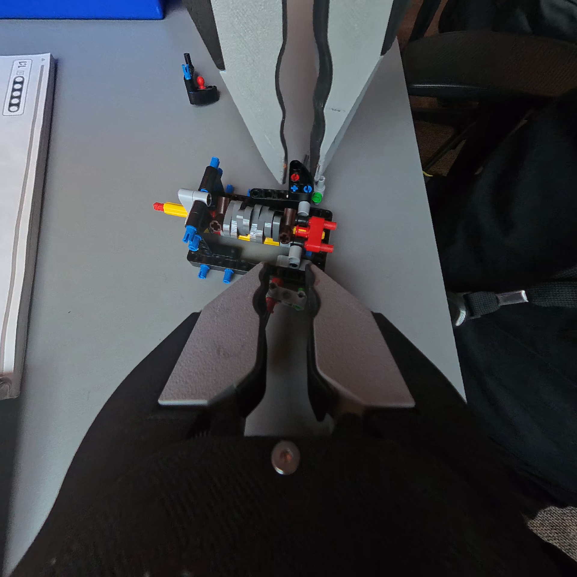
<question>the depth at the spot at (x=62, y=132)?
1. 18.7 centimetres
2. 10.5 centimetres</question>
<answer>1. 18.7 centimetres</answer>
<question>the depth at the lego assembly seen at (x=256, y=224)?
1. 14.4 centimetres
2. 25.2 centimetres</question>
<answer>1. 14.4 centimetres</answer>
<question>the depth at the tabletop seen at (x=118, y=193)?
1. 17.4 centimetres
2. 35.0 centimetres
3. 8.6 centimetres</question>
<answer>1. 17.4 centimetres</answer>
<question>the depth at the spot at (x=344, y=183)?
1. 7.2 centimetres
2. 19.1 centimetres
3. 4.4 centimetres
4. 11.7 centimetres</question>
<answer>2. 19.1 centimetres</answer>
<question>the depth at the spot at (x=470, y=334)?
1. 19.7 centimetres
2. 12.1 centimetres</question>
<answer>1. 19.7 centimetres</answer>
